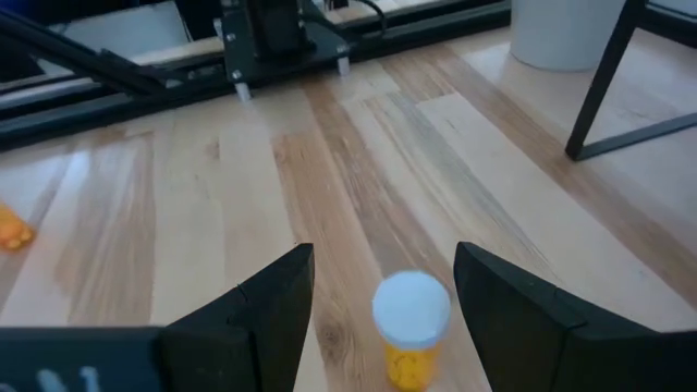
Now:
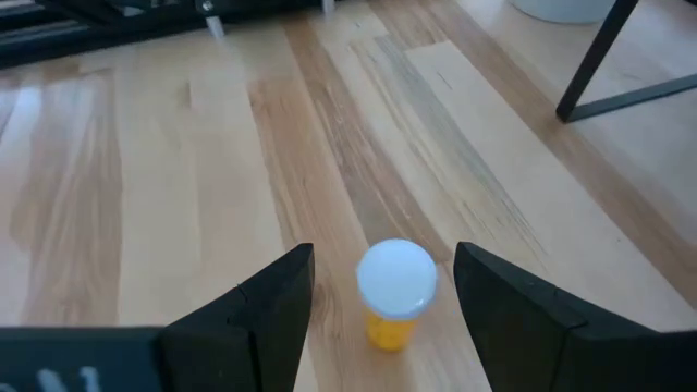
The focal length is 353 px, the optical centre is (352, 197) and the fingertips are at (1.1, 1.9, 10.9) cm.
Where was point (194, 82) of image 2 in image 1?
[223, 139]
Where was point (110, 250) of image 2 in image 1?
[142, 294]
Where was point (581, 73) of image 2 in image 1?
[584, 113]
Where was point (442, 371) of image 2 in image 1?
out of view
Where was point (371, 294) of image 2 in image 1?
[385, 322]
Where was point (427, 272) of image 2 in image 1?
[439, 299]
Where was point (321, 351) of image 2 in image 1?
[342, 391]
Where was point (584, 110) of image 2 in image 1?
[593, 148]
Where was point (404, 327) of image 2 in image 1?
[423, 362]
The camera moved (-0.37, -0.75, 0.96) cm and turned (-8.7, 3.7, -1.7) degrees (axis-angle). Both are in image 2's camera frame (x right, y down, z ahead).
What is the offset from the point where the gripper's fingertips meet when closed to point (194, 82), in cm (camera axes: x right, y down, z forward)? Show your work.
Same point in image 1: (223, 139)
Lens distortion: small
Corrected for the turn = (223, 139) rotated by (8.7, -3.7, 1.7) degrees = (194, 75)
Disparity in y = 75 - 82 = -7 px, too small to triangulate
Depth: about 28.2 cm
Right of the camera = (x - centre x) * depth / focal length = (194 - 352) * 28.2 / 353 = -12.6 cm
Down from the camera = (y - centre y) * depth / focal length = (82 - 197) * 28.2 / 353 = -9.2 cm
From the fingertips = (right, down, depth) - fingertips = (-12.6, -9.2, 28.2) - (1.1, 1.9, 10.9) = (-13.7, -11.1, 17.3) cm
Between the fingers? no
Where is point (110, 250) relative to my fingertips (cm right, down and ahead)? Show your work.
Same point in image 1: (142, 294)
Lens distortion: small
Corrected for the turn = (142, 294) rotated by (8.7, -3.7, 1.7) degrees = (114, 234)
Disparity in y = 234 - 250 = -16 px
Pixels from centre = 234 - 197 = 37 px
Depth = (focal length * move down - pixels from centre * move ahead) / disparity = (353 * (-0.75) - 37 * 0.96) / (-16) = (-264.75 - 35.52) / (-16) = -300.27 / (-16) = 18.8 cm
Right of the camera: about -13.1 cm
Down from the camera: about 2.9 cm
From the fingertips = (right, down, depth) - fingertips = (-13.1, 2.9, 18.8) - (1.1, 1.9, 10.9) = (-14.2, 1.0, 7.9) cm
Between the fingers? no
